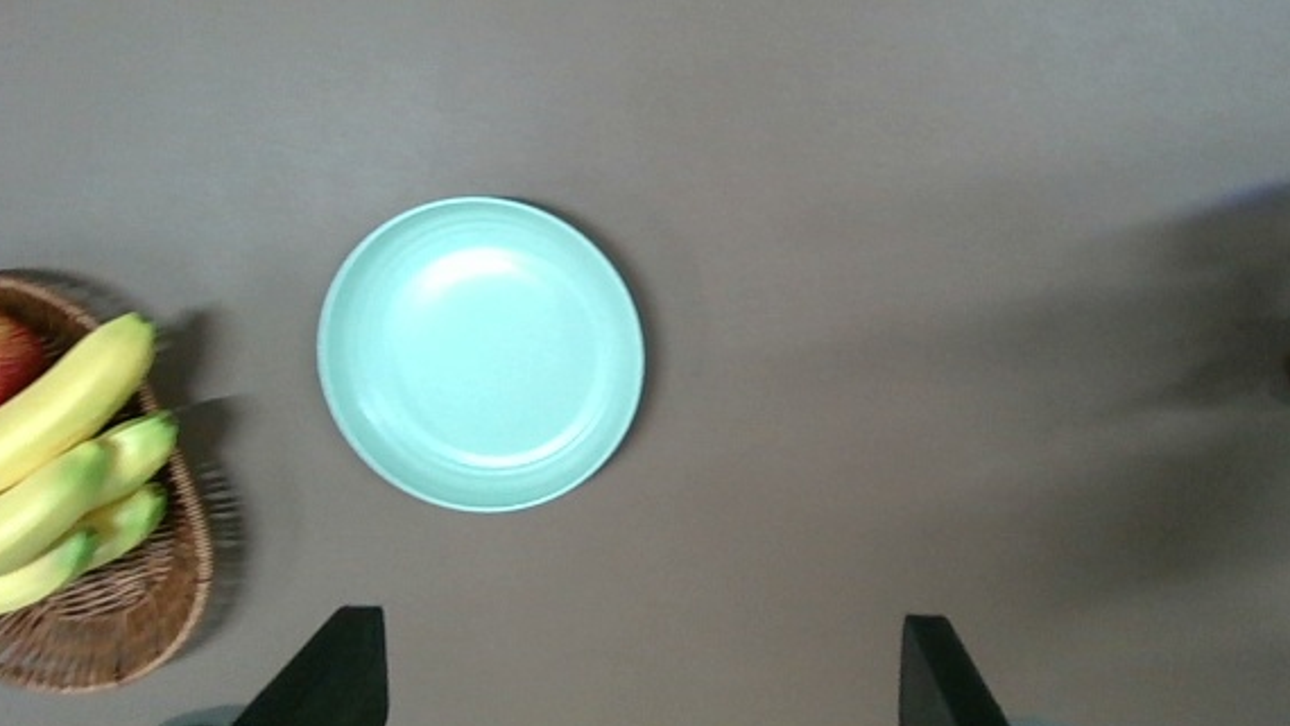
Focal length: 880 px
Point to the wicker basket. (Use 'not visible' if it's out of view.)
Answer:
(x=107, y=605)
Do you have the mint-green plate in sight? Write 1 for yes and 0 for no.
Answer:
1
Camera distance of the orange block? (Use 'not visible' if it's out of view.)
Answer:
not visible
